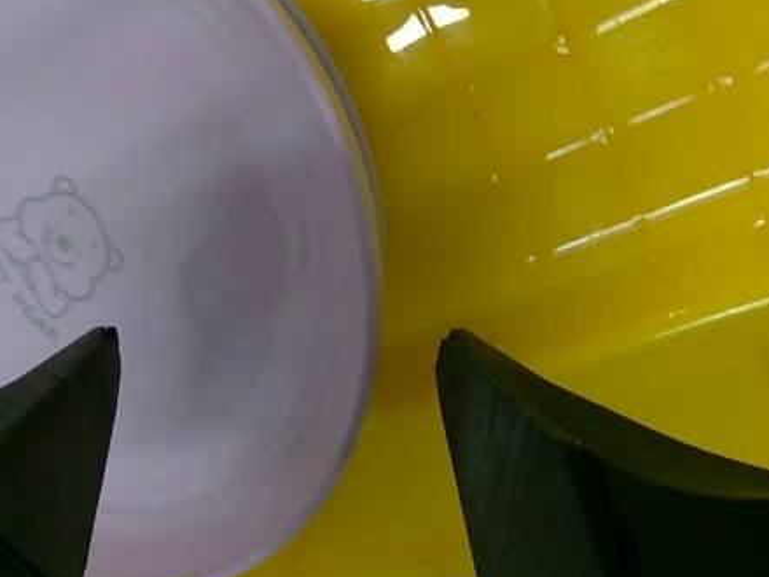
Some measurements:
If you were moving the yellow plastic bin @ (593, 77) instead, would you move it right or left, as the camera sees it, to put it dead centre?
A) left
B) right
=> A)
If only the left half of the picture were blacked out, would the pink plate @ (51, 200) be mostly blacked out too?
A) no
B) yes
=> B)
